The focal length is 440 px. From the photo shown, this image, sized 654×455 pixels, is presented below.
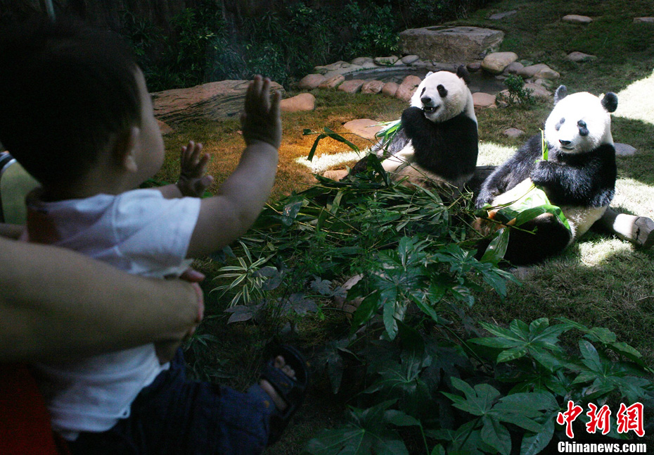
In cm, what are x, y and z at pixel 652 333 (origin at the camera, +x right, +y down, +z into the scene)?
(150, 49, 205)

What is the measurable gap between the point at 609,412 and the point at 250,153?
1.47 metres

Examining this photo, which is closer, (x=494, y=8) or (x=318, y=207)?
(x=318, y=207)

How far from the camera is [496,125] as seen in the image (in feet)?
15.3

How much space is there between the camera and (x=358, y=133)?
4.59 meters

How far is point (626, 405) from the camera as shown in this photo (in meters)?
1.65

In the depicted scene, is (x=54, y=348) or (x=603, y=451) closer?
(x=54, y=348)

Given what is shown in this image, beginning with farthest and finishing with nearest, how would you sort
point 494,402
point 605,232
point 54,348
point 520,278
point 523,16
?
point 523,16
point 605,232
point 520,278
point 494,402
point 54,348

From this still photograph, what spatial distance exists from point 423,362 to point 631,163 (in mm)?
3347

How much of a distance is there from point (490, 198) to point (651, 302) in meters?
1.10

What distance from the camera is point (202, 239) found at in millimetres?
768

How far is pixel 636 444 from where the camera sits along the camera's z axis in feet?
4.99

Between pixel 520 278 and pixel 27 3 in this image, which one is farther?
pixel 520 278

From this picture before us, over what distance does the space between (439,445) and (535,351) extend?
49 centimetres

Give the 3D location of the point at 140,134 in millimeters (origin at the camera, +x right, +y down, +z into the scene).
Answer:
(-346, -172, 826)

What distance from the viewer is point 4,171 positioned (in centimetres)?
130

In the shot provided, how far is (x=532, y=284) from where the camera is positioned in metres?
2.39

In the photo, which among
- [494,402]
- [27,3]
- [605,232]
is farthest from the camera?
[605,232]

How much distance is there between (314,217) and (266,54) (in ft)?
10.5

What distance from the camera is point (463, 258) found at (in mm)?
1613

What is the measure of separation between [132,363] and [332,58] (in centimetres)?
665

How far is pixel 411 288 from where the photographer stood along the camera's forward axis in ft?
5.07

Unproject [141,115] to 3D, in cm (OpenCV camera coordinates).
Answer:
(-34, -20, 81)
